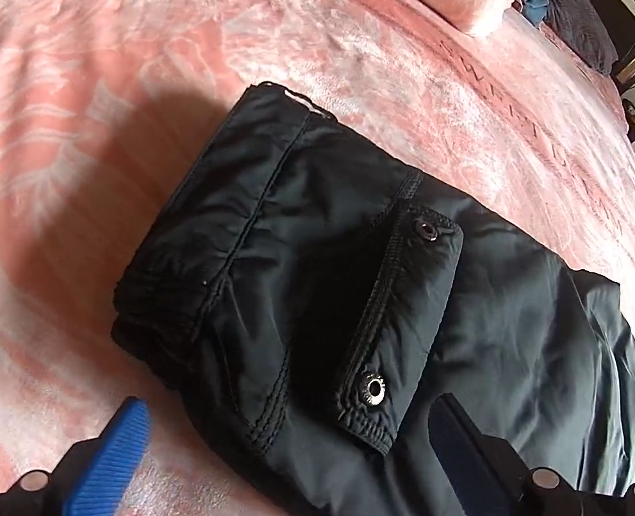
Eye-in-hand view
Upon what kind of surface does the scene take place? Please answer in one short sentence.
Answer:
The surface is covered with a soft pink fabric that has a pale pattern.
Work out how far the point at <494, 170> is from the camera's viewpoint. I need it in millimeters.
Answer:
348
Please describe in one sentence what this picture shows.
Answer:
The picture shows a folded black garment with a snap-fastened pocket flap lying on a pink patterned covering, with the two jaws of a gripper visible at the lower edge.
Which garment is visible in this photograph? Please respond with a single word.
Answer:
Jacket
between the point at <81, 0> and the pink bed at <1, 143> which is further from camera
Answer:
point at <81, 0>
